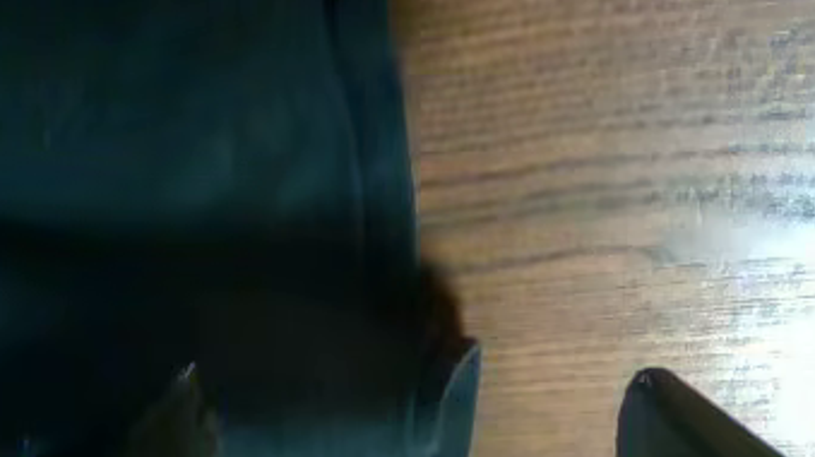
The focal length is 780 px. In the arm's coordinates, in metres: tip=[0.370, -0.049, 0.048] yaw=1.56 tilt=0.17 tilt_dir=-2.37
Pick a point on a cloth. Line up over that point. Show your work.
Cloth: at (32, 167)
Where the gripper would land: (451, 208)
Error right in the picture ≈ -0.086 m
Error up in the picture ≈ 0.005 m
Picture right, in the arm's axes = (cos(yaw), sin(yaw)) = (cos(1.56), sin(1.56)) = (0.011, 1.000)
Picture up, in the arm's axes = (-sin(yaw), cos(yaw)) = (-1.000, 0.011)
Move = error right × picture right + error up × picture up = -0.086 × (0.011, 1.000) + 0.005 × (-1.000, 0.011) = (-0.006, -0.086) m
New position = tip + move = (0.370, -0.049) + (-0.006, -0.086) = (0.364, -0.135) m
Length of the move = √((-0.006)² + (-0.086)²) = 0.086 m
Lined up before the move (within 0.02 m)? 0.086 ≥ 0.02, so no
